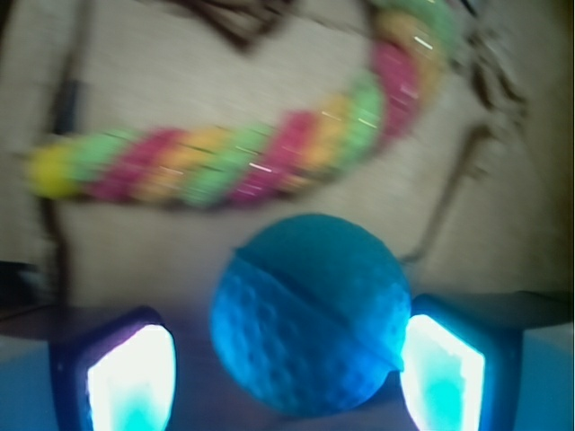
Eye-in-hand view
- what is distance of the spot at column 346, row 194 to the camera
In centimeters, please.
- 7.6 centimeters.
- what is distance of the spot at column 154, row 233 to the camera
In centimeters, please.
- 7.5 centimeters.
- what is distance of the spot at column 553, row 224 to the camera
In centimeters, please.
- 7.7 centimeters.
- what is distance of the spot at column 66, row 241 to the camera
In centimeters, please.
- 7.4 centimeters.
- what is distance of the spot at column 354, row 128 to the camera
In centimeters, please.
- 6.4 centimeters.
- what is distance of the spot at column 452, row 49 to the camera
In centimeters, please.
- 7.3 centimeters.
